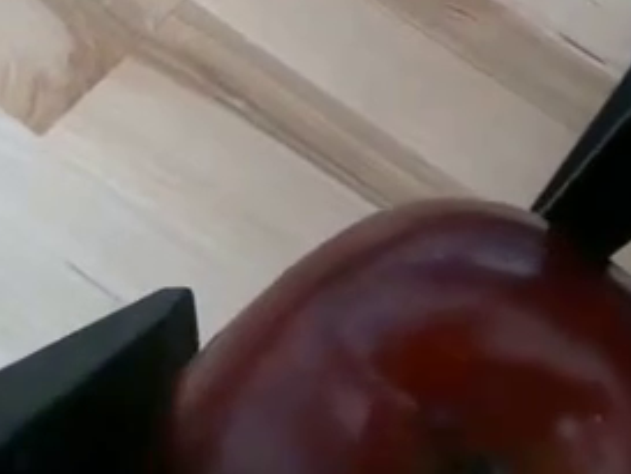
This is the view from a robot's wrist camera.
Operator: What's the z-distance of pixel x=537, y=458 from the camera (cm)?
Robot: around 7 centimeters
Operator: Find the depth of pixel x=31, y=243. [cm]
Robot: around 15 centimeters
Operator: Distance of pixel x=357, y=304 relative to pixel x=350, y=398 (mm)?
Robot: around 10 millimeters
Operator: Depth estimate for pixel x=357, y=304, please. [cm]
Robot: around 8 centimeters
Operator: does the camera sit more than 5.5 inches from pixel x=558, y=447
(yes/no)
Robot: no
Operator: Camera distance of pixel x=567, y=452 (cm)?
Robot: around 7 centimeters
